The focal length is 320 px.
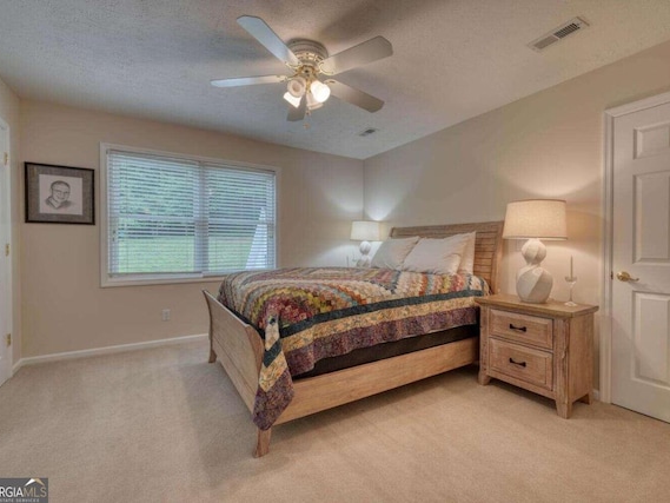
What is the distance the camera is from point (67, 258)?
11.1ft

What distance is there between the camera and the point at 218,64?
2.50 meters

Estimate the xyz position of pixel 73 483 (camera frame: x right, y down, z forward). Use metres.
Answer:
(-1.25, 1.12, 1.62)

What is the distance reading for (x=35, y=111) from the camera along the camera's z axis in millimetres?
3242

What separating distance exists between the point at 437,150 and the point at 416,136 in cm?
36

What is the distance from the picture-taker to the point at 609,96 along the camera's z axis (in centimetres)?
232

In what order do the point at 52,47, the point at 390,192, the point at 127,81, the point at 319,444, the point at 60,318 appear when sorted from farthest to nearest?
the point at 390,192 > the point at 60,318 > the point at 127,81 > the point at 52,47 > the point at 319,444

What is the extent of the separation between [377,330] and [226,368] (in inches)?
49.3

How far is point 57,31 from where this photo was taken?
2.18m

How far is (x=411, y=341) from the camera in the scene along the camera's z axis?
2.43m

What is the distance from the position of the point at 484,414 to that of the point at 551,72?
8.58 feet

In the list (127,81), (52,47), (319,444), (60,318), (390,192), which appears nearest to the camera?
(319,444)

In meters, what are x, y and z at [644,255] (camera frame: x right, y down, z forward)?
(2.16, 0.02, 2.15)

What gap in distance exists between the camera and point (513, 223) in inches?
98.2

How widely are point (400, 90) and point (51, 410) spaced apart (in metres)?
3.62

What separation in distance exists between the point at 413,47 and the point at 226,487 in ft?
9.21

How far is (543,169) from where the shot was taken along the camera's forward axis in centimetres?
273

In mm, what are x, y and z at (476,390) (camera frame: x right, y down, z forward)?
(1132, 1108, 2531)

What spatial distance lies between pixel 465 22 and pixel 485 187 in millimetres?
1688

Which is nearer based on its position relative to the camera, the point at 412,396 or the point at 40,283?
the point at 412,396

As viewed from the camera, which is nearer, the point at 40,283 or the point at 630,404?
the point at 630,404

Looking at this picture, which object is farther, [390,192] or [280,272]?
[390,192]

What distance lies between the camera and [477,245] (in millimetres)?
3214
